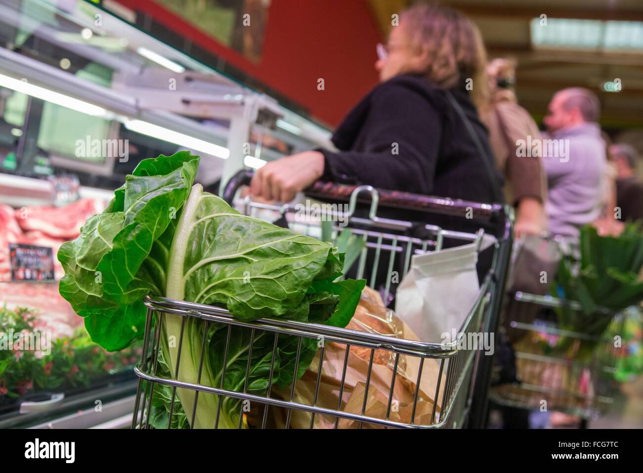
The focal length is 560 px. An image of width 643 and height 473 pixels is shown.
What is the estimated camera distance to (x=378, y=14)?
8.57 meters

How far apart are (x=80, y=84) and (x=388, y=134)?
922 mm

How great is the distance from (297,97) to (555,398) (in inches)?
191

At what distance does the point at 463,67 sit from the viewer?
201cm

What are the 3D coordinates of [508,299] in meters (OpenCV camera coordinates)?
(0.82, 0.28, 2.47)

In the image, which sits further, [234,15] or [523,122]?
[234,15]

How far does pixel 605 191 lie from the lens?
443cm

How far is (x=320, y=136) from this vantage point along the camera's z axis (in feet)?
9.27

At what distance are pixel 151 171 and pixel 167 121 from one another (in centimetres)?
131

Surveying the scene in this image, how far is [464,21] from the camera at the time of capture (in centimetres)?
202

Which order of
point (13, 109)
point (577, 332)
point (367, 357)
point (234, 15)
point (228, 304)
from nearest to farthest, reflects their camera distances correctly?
point (228, 304) < point (367, 357) < point (13, 109) < point (577, 332) < point (234, 15)

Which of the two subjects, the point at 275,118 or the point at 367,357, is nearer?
the point at 367,357

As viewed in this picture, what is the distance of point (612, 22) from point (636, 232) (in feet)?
21.1

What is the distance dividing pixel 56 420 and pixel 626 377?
6.15 meters

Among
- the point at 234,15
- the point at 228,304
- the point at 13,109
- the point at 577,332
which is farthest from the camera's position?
the point at 234,15

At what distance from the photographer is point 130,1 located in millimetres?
3891

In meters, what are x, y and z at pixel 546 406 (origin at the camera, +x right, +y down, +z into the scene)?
(0.92, 0.69, 2.31)

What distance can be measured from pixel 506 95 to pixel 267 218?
7.59 ft

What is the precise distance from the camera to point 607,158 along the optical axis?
5625mm

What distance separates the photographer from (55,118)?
1.84 meters

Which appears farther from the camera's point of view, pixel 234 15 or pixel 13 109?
pixel 234 15

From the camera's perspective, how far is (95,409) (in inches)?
51.9

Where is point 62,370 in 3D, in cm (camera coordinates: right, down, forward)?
(-60, 31, 130)
